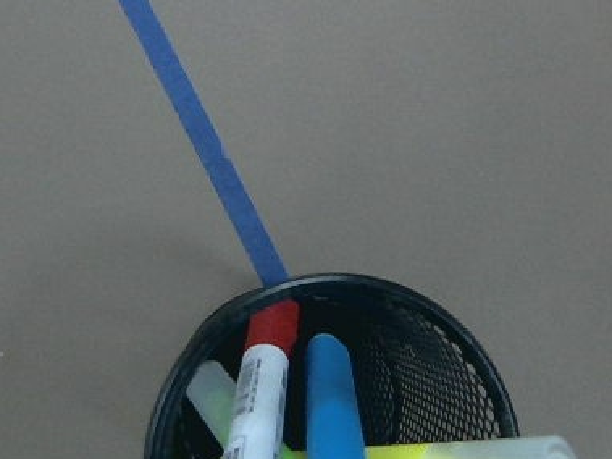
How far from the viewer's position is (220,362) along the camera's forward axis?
9.72 inches

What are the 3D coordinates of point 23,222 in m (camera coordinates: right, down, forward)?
(-0.101, -0.003, 0.264)

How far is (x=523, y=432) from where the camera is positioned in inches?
11.31

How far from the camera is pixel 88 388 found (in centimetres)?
26.4

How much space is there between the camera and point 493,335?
0.29 m

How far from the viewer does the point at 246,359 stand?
0.22 metres

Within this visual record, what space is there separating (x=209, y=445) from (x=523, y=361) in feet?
0.40

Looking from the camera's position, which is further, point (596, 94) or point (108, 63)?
point (596, 94)

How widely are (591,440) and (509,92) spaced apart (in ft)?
0.45

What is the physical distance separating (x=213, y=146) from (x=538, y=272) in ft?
0.44

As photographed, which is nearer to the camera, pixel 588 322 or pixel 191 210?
pixel 191 210

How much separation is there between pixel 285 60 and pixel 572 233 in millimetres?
131

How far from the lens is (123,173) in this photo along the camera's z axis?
0.27 metres

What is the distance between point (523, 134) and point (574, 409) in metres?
0.11

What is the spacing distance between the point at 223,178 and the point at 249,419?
0.10 m

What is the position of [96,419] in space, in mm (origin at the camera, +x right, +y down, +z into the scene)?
(-73, 66, 264)

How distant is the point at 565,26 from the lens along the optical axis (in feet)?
0.99

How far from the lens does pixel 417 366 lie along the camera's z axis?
0.818 ft

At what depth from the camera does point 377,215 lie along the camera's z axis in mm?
284

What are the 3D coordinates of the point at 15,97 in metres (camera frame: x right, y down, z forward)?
(-0.106, -0.048, 0.266)
